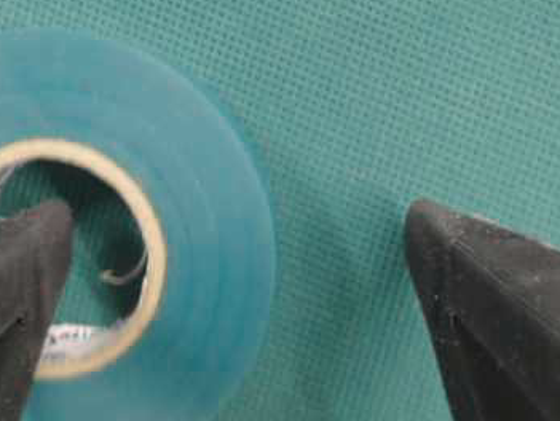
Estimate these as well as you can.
Point (385, 75) appears at a camera distance of 7 in.
Point (233, 56) sits 7 in from the camera.
The depth of point (15, 262) is 5 in.
Of point (498, 11) and point (16, 318), the more distant from the viewpoint is point (498, 11).
The depth of point (452, 211) is 6 in.
The estimated depth of point (214, 353) from the camera is 6 in.
